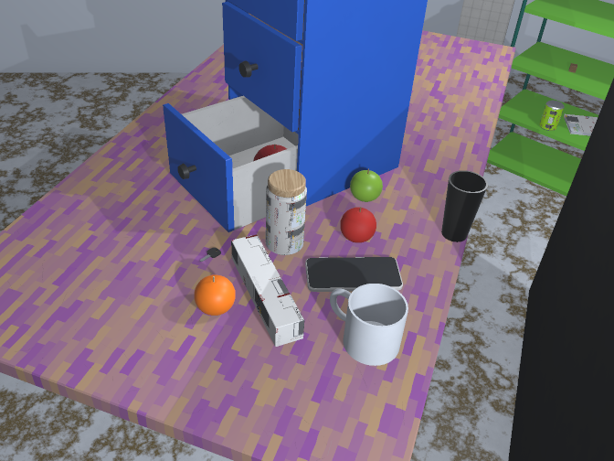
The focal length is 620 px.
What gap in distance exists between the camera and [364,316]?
93.2 centimetres

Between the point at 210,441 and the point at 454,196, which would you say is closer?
the point at 210,441

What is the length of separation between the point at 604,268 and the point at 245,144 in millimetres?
767

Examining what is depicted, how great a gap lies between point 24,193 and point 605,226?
2191mm

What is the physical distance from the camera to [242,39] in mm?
1058

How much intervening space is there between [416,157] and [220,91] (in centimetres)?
50.5

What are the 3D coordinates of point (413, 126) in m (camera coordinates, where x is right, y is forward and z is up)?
(0.240, 1.400, 0.233)

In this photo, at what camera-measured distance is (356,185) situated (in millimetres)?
1144

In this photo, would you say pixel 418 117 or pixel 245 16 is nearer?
pixel 245 16

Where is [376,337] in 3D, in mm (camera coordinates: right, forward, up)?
(95, 843, -146)

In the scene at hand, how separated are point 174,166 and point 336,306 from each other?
44.8 cm

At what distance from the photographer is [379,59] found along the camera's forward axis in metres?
1.06

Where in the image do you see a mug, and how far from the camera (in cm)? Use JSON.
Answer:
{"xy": [376, 312], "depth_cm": 92.6}

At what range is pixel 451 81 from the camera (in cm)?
158.3

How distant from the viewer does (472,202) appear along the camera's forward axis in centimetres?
103.3

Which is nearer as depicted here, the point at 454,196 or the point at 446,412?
the point at 454,196

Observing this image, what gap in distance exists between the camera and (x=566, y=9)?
247.8cm

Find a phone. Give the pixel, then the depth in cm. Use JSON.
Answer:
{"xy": [351, 273], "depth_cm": 101.2}

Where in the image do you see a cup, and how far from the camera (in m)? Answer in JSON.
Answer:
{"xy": [462, 204], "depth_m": 1.037}

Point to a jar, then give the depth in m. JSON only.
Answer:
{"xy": [285, 211], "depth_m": 0.982}

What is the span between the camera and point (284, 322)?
2.885 ft
